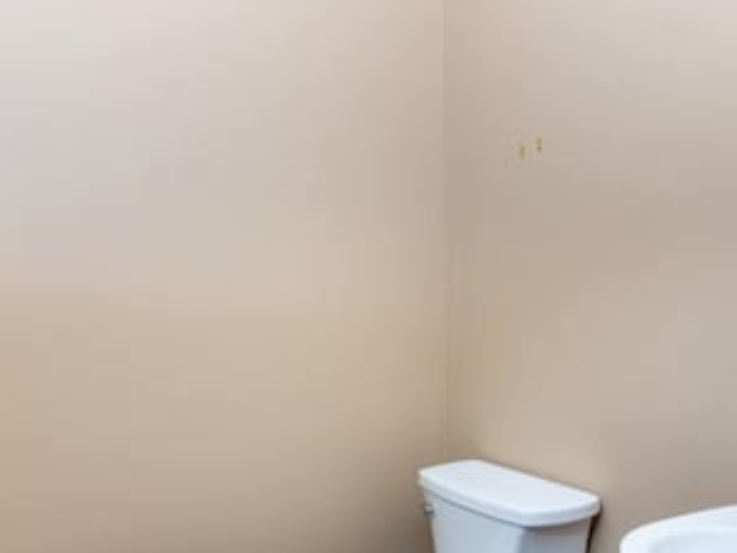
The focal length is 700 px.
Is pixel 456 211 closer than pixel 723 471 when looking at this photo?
No

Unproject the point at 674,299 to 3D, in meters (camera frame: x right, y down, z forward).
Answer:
(0.53, 0.04, 1.20)

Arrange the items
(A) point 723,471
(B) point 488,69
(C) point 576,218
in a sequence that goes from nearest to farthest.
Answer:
1. (A) point 723,471
2. (C) point 576,218
3. (B) point 488,69

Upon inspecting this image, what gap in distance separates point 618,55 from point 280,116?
2.50 feet

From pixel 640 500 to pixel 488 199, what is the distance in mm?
777

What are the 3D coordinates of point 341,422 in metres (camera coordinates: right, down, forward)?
(-0.06, 0.36, 1.70)

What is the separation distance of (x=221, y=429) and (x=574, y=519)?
788 millimetres

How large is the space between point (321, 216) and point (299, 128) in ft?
0.70

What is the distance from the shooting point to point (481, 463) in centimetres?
163

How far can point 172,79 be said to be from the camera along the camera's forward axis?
160cm

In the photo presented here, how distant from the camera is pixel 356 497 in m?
1.71

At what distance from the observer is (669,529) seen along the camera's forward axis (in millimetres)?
899

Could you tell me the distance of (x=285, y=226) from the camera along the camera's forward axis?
168 centimetres

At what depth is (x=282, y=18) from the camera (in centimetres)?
172

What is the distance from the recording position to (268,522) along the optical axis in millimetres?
1614

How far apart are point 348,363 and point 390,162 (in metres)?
0.52

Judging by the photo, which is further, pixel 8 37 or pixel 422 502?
pixel 422 502

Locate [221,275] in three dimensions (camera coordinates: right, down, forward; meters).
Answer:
(-0.33, 0.00, 1.61)

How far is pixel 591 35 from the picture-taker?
1.41m

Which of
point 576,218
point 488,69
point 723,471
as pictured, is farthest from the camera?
point 488,69

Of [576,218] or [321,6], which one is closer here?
[576,218]

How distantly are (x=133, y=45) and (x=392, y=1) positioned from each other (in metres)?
0.66

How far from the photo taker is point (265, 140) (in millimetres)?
1678
